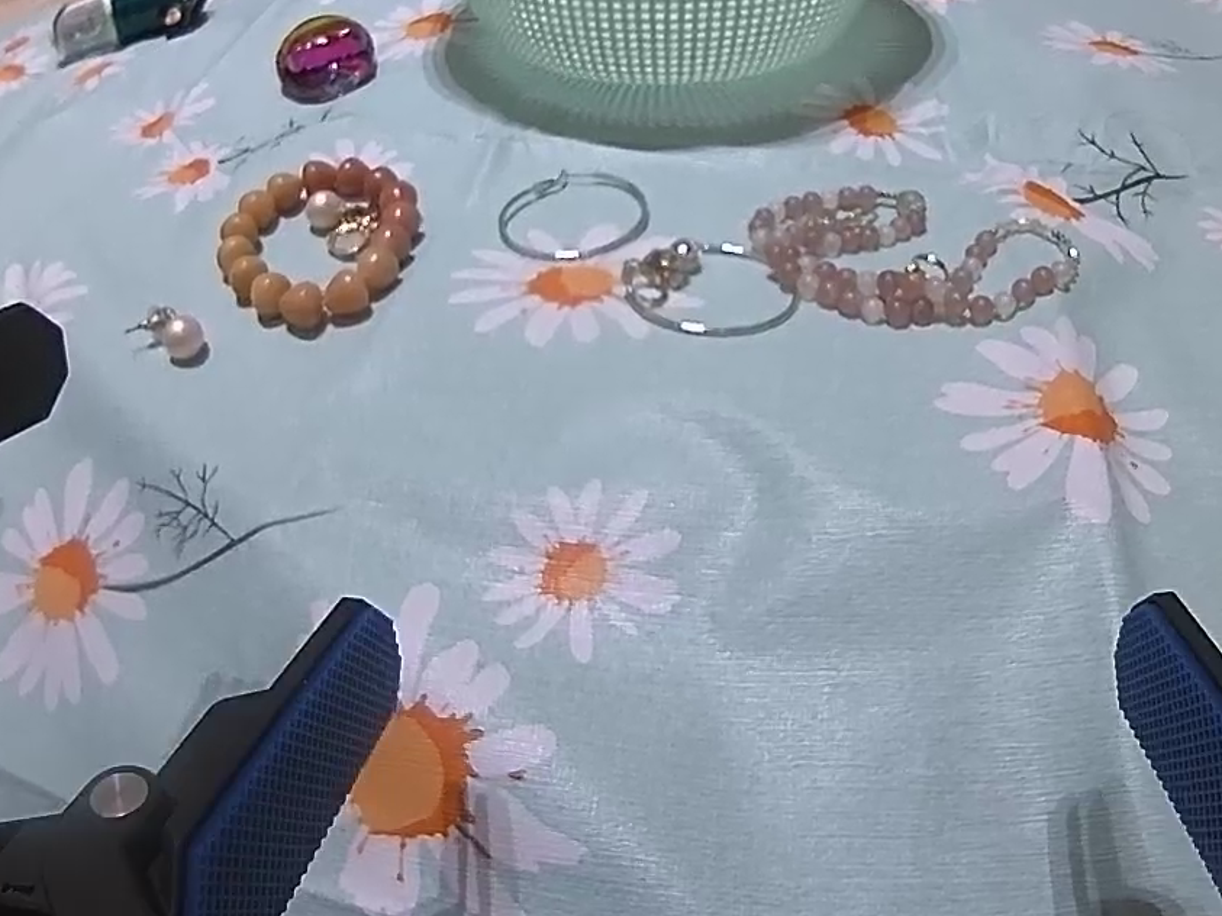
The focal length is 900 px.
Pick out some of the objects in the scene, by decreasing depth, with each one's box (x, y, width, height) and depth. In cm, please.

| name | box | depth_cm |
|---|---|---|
| purple round tin | [275, 14, 102, 89] | 32.2 |
| orange bead bracelet | [217, 158, 203, 177] | 25.4 |
| pink bead bracelet | [747, 186, 333, 142] | 25.1 |
| silver bangle | [622, 239, 178, 99] | 23.4 |
| pearl earring | [128, 306, 79, 59] | 20.4 |

